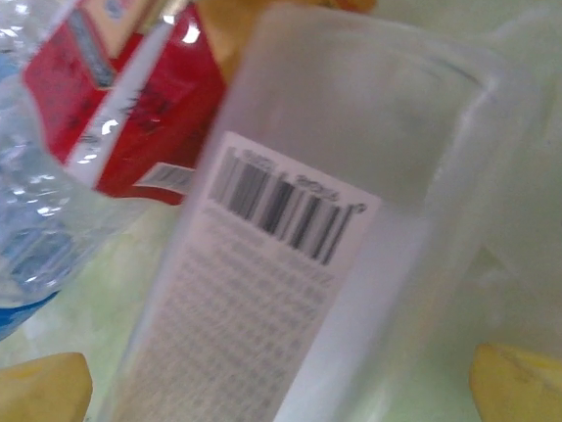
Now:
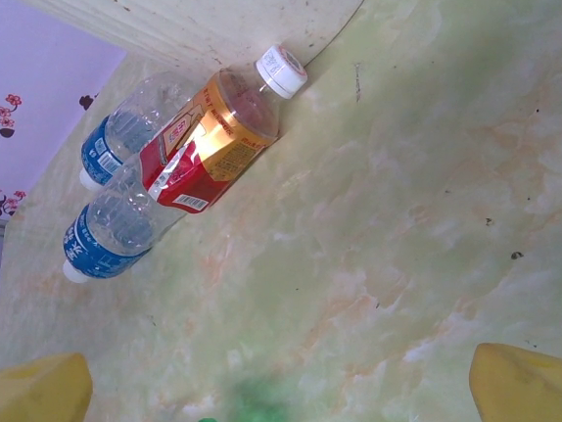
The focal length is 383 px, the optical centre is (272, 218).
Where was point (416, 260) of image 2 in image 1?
out of view
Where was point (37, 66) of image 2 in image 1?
out of view
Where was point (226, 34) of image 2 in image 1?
out of view
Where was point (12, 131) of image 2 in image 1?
out of view
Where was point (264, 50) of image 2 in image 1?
out of view
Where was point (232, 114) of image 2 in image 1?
out of view
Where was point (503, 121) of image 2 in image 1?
out of view
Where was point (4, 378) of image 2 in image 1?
on the gripper
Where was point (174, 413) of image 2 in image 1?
out of view
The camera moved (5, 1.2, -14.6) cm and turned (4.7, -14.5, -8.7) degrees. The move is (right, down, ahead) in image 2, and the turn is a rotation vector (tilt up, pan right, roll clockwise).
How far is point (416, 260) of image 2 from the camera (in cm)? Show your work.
In image 1: out of view, so can't triangulate
Depth by eye ≈ 18.5 cm
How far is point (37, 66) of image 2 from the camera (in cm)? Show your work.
In image 1: out of view, so can't triangulate
Depth by eye ≈ 52.9 cm
